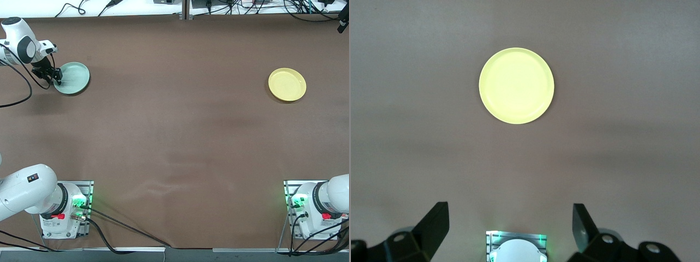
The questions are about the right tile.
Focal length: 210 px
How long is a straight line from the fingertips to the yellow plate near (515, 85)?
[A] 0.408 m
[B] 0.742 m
[A] 0.408 m
